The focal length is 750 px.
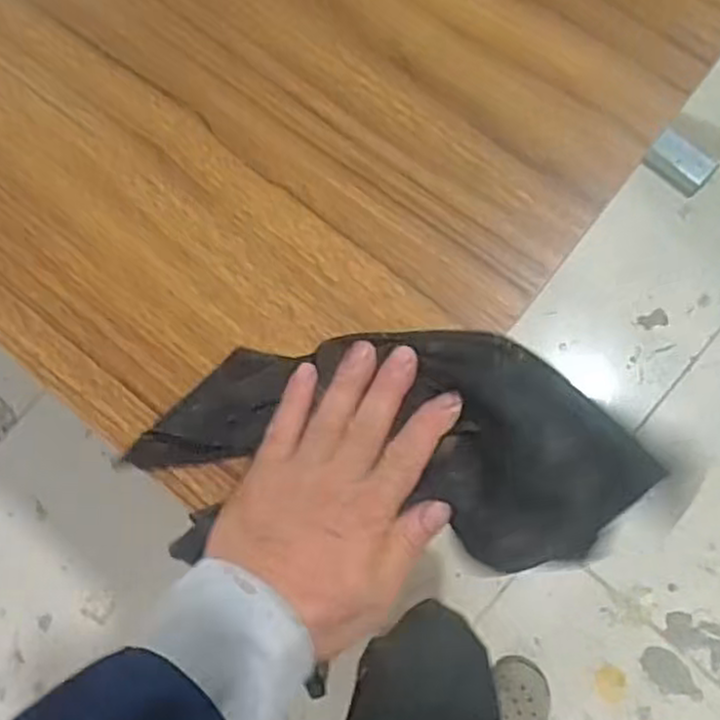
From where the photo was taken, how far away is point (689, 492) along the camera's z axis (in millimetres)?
1202

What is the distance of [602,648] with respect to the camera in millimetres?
1184

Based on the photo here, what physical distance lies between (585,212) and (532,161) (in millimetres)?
44

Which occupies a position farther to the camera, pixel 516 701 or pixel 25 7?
pixel 516 701

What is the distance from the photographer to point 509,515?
426mm

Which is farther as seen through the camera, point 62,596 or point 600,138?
point 62,596

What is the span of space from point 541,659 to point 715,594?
29.1cm

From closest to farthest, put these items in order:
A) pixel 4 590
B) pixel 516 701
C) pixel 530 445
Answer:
1. pixel 530 445
2. pixel 516 701
3. pixel 4 590

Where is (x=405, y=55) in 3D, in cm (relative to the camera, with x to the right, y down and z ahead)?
(2.8, -18.6, 45.8)

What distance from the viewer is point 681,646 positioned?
1.174 metres

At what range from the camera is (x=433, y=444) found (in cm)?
40.8

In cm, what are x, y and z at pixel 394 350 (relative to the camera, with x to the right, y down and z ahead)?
(2.0, -0.5, 42.3)

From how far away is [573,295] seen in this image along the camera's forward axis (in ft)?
4.101

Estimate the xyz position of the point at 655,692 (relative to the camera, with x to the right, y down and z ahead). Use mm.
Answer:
(460, 517, 1169)

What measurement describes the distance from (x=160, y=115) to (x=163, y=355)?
151 millimetres

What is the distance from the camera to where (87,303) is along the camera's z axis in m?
0.455

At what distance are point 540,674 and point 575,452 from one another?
893 mm

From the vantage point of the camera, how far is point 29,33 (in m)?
0.483

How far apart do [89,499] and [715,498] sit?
102.5 cm

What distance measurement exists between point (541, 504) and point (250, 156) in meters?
0.269

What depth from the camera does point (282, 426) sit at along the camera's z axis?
0.414 metres

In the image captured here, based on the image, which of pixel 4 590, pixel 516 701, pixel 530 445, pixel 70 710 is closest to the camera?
pixel 70 710

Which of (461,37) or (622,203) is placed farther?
(622,203)
